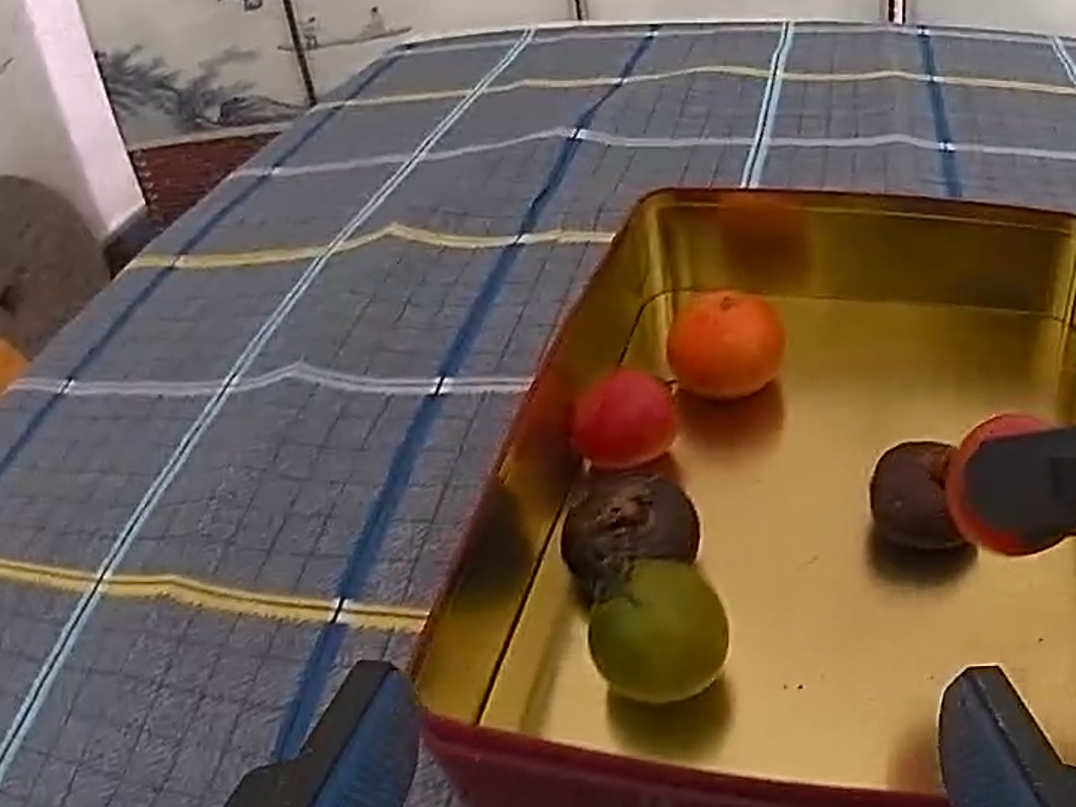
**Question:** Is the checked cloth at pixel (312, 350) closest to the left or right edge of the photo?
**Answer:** left

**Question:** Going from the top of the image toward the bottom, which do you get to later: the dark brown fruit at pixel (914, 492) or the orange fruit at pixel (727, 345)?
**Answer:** the dark brown fruit

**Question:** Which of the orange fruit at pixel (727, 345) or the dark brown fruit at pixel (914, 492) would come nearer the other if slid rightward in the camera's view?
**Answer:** the orange fruit

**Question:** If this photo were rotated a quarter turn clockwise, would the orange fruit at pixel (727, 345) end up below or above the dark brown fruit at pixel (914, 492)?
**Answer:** above

